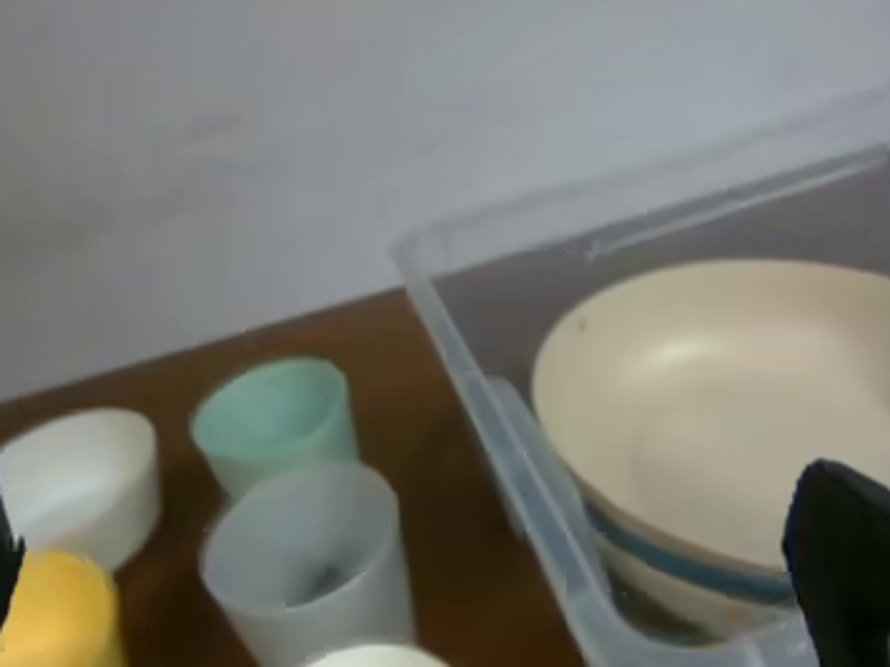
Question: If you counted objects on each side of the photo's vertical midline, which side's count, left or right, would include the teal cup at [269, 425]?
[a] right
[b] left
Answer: [b]

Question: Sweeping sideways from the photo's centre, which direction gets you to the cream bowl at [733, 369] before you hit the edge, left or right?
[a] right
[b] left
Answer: [a]

